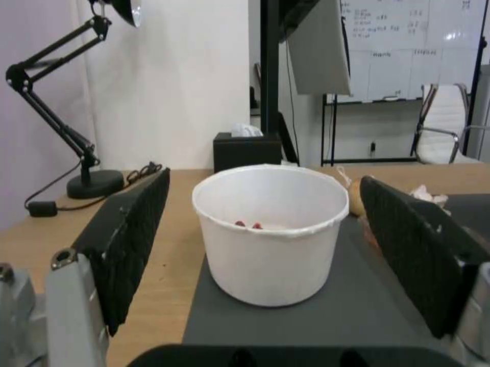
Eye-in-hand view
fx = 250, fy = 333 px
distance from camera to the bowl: 26.4 cm
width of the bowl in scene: 17.2 cm
